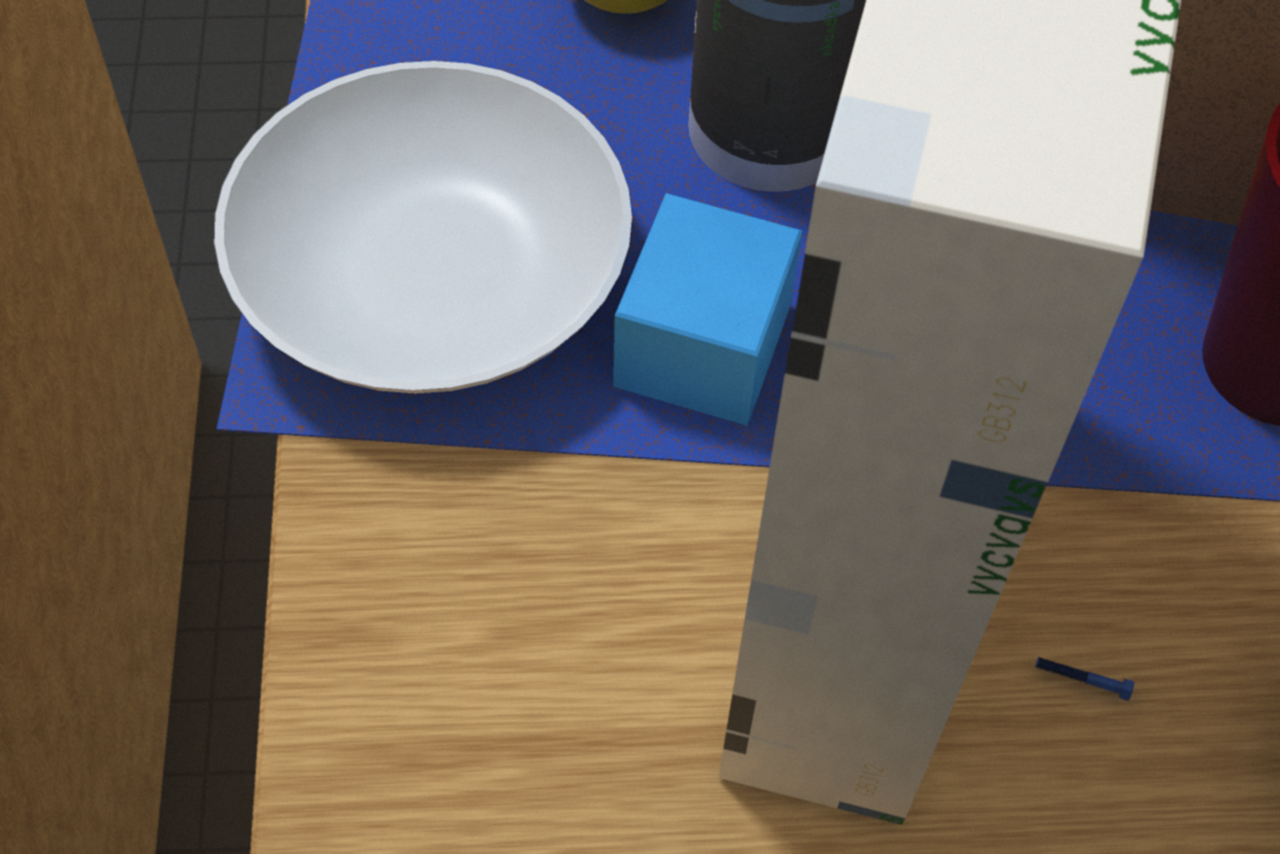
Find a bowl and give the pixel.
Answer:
(423, 226)

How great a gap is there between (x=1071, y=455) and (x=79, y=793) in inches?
25.21

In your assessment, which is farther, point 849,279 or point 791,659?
point 791,659

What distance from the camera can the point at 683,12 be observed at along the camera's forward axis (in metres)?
0.72

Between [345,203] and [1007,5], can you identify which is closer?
[1007,5]

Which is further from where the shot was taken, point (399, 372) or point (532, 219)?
point (532, 219)

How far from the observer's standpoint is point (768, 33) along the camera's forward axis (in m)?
0.60

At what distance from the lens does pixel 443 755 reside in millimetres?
554

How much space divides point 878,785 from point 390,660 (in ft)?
0.51

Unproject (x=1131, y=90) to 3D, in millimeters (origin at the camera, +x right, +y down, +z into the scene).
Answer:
(87, -60, 326)

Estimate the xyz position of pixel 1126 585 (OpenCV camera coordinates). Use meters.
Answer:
(0.156, 0.051, 0.590)

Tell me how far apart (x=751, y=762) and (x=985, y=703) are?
0.08 metres

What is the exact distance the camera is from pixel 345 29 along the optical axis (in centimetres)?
70.7

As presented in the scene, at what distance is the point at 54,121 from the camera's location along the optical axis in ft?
3.30

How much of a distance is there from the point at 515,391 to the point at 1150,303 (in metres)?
0.23

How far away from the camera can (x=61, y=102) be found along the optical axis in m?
1.02

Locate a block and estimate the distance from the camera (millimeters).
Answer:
(705, 308), 588 millimeters

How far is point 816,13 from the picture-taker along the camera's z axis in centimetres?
59.4

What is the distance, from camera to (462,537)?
0.59 m
